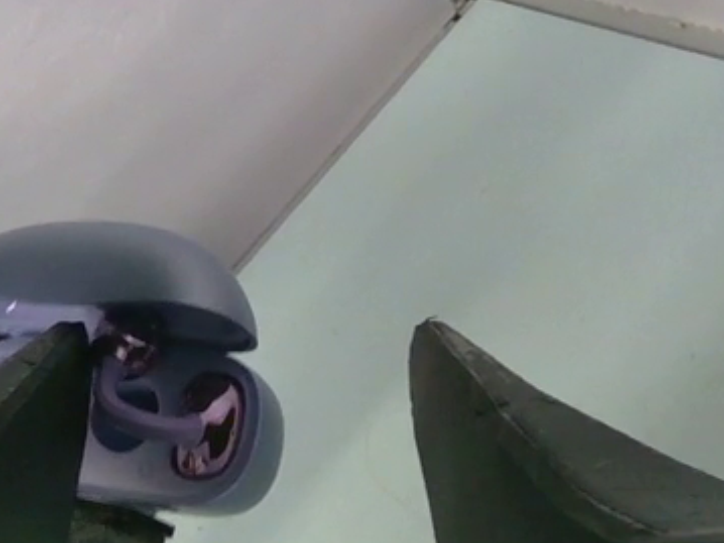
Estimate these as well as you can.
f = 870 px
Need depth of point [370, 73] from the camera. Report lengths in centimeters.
The camera is 89.8 centimeters from point [370, 73].
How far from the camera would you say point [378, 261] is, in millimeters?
About 736 millimeters from the camera.
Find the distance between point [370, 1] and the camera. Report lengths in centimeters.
It's about 85.7 centimeters away.
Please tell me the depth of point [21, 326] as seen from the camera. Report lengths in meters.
Around 0.143 meters.
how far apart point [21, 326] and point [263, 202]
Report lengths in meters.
My estimate is 0.753 meters.
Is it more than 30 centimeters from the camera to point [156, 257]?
no
